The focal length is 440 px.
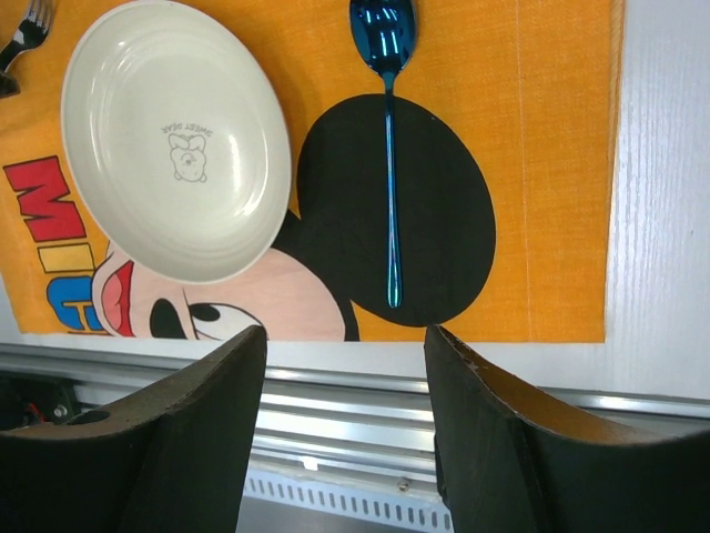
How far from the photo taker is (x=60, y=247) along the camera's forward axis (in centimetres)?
41.5

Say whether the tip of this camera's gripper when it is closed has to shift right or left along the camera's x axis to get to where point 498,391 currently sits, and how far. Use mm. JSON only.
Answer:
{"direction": "right", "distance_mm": 33}

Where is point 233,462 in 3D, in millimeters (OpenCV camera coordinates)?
(-30, 48, 107)

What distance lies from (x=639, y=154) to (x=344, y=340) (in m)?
0.23

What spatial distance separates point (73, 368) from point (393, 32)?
1.556 ft

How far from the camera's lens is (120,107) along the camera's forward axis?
334 mm

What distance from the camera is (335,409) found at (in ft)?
1.24

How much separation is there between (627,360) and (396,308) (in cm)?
15.7

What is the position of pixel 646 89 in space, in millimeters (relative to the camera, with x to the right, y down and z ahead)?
(158, -98, 233)

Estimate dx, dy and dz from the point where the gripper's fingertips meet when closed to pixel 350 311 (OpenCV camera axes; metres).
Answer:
(0.000, 0.012, 0.187)

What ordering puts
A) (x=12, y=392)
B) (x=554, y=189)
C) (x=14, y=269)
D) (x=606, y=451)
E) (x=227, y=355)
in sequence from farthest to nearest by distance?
(x=12, y=392), (x=14, y=269), (x=554, y=189), (x=227, y=355), (x=606, y=451)

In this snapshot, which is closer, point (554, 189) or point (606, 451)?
point (606, 451)

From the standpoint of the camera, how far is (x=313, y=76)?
0.28 meters

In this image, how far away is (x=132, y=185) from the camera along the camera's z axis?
0.36 meters

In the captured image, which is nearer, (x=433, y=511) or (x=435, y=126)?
(x=435, y=126)

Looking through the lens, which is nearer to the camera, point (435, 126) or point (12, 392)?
point (435, 126)

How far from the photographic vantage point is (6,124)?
385 millimetres

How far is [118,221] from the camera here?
360mm

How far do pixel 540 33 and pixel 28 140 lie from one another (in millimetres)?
420

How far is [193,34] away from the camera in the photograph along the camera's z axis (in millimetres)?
288

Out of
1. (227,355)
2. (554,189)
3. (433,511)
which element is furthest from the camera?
(433,511)

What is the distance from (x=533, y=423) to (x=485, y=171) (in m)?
0.23

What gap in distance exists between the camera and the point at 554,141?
25.4 centimetres

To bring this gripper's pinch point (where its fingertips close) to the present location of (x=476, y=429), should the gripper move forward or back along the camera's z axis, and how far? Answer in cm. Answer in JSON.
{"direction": "back", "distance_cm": 5.9}

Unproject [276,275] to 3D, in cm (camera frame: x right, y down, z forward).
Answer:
(-6.2, 0.4, 34.6)

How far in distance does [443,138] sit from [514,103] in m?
0.04

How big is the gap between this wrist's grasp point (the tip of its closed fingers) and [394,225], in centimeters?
16.3
